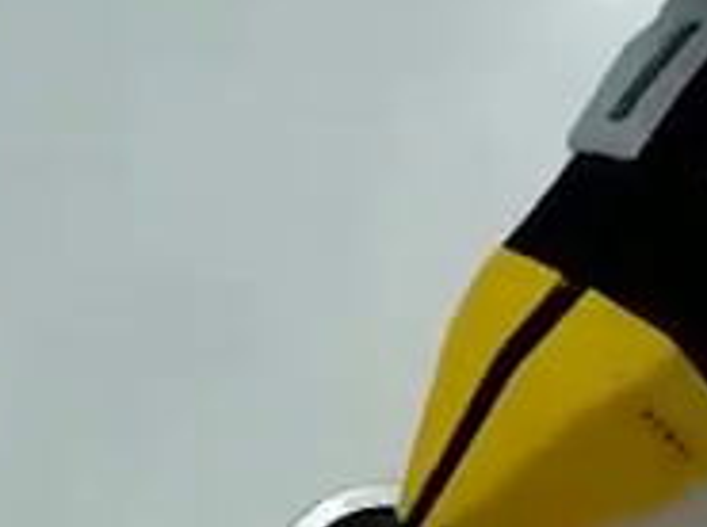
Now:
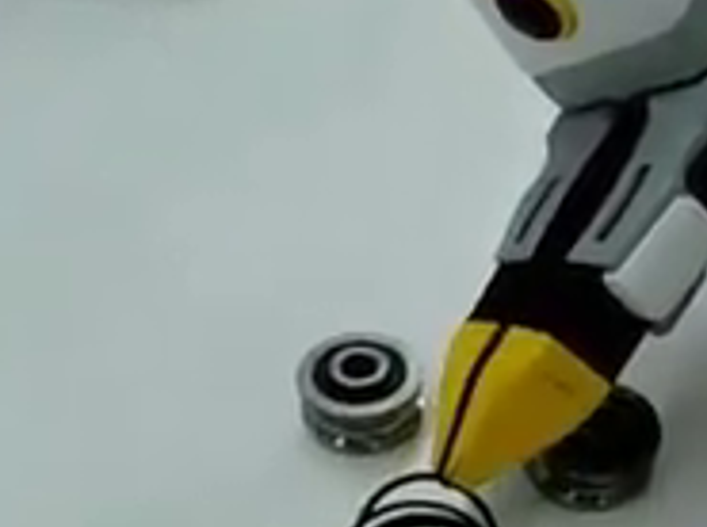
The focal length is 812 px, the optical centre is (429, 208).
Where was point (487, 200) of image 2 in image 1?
[554, 153]
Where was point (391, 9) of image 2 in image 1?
out of view
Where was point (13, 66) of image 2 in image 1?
out of view
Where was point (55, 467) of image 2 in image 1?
out of view
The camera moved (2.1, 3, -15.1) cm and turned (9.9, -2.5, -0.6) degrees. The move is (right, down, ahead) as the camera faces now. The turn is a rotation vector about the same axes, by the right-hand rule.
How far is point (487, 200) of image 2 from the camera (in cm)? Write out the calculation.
Match in image 1: (554, 153)
Lens distortion: small
Without the rotation = (554, 153) rotated by (-9.9, 2.5, 0.6) degrees = (591, 295)
Disparity in x = 591 - 487 = 104 px
Pixels from centre = 591 - 429 = 162 px
Depth = (focal length * move right - pixels from centre * move ahead) / disparity = (812 * 2.1 - 162 * (-15.1)) / 104 = (1705.2 - (-2446.2)) / 104 = 4151.4 / 104 = 39.9 cm
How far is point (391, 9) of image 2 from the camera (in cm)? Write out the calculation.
Match in image 1: out of view, so can't triangulate
Depth ≈ 65.3 cm
